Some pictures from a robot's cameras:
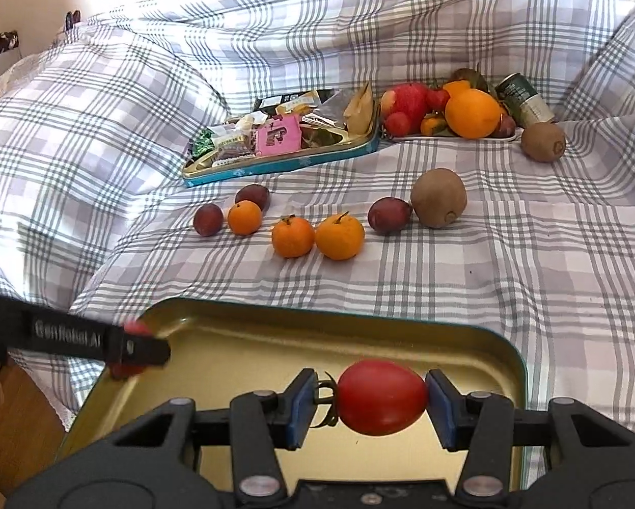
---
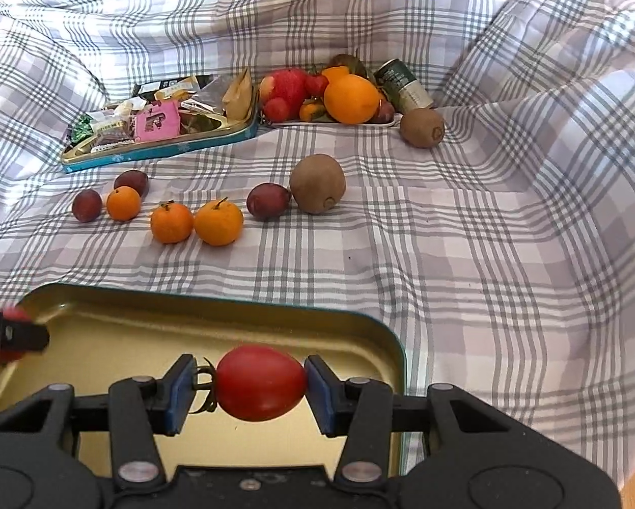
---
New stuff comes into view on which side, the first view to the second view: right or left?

Right.

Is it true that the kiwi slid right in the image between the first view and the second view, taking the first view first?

No.

